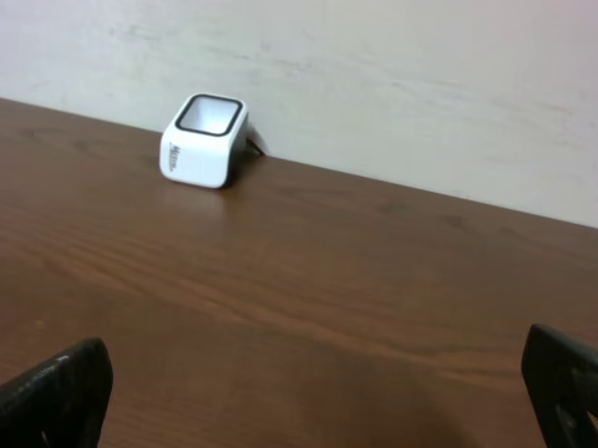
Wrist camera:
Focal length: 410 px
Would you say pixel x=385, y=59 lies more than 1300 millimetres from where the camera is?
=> no
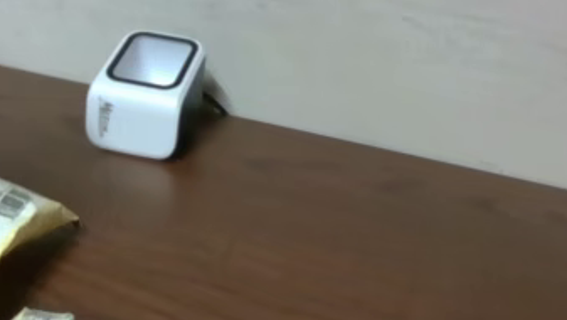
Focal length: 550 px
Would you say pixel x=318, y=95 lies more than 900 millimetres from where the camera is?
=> no
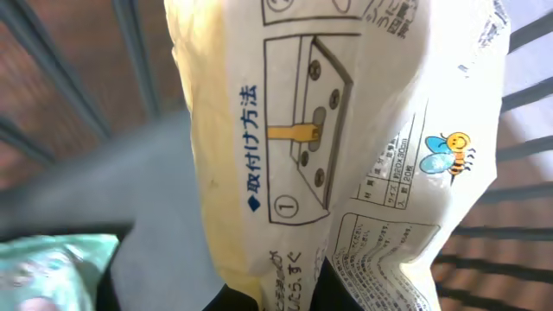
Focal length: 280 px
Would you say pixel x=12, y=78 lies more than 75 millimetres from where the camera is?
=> yes
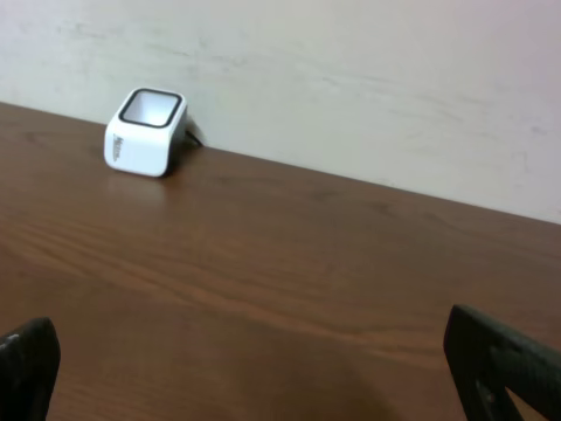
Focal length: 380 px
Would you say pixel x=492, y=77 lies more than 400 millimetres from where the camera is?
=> yes
